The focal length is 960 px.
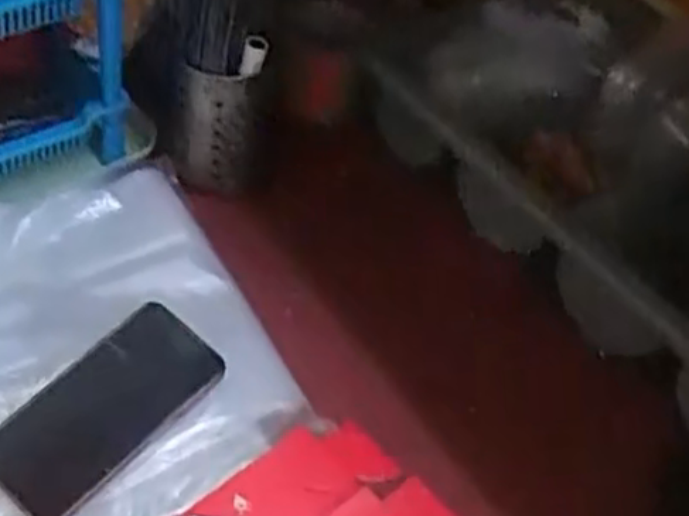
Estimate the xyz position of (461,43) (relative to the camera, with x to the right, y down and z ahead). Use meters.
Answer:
(0.096, -0.179, 0.823)

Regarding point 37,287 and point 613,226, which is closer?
point 37,287

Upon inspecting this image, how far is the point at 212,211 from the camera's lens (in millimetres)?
852

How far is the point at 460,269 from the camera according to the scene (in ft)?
2.785

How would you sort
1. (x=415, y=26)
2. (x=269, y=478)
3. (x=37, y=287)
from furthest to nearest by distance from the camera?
(x=415, y=26) → (x=37, y=287) → (x=269, y=478)

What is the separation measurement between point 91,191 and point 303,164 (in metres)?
0.182

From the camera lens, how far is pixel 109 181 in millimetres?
794

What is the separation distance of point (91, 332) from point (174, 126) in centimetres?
22.0

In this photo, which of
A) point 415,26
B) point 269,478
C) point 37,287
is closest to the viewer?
point 269,478

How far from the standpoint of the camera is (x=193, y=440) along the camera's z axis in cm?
63.5

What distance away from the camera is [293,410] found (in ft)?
2.229

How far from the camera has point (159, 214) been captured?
785mm

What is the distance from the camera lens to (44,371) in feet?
2.134

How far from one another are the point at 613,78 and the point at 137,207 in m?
0.396

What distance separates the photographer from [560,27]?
2.806ft

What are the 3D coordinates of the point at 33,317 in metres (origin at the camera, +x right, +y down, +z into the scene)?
(-0.230, 0.044, 0.690)

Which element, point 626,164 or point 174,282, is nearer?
point 174,282

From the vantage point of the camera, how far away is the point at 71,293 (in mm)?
718

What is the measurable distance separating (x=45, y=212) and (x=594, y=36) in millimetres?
501

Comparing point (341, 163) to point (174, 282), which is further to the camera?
point (341, 163)

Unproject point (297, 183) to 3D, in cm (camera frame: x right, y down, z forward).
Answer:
(-4.1, -6.5, 83.7)

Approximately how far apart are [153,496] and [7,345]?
159 millimetres

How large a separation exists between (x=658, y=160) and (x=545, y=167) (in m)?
0.089
